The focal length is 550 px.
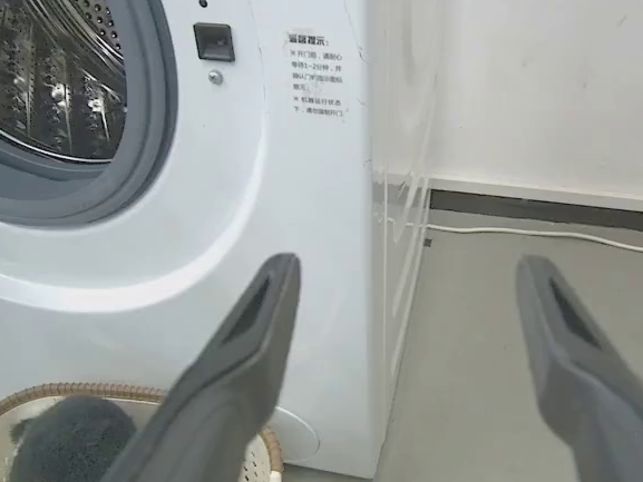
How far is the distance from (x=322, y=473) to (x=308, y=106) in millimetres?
450

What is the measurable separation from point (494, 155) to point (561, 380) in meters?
0.845

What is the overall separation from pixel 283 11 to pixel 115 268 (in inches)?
11.57

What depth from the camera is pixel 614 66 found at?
0.737 meters

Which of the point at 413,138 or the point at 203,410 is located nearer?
the point at 203,410

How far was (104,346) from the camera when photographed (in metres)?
0.541

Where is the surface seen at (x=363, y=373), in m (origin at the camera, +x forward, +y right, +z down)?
(0.464, 0.036, 0.112)

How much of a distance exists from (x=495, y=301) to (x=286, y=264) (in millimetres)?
746

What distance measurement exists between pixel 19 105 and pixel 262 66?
0.416 m

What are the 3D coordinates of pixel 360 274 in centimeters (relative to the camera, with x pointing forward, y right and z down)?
(39.1, 2.8, 2.3)

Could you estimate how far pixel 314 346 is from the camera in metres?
0.456

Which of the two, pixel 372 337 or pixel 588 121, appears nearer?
pixel 372 337

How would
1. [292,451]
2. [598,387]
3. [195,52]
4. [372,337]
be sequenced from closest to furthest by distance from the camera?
1. [598,387]
2. [195,52]
3. [372,337]
4. [292,451]

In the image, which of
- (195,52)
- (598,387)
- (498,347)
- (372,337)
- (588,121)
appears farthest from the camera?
(588,121)

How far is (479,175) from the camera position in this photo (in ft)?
2.961

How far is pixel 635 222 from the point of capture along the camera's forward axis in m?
0.859

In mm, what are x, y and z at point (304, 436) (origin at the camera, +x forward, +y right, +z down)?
(550, -16, 195)

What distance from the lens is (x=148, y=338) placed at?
1.684 feet

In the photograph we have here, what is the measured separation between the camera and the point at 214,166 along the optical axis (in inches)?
15.52

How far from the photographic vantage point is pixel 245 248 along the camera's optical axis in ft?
1.332

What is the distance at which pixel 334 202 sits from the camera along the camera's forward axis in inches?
14.09

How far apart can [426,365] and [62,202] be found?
1.560 feet

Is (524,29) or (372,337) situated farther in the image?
(524,29)
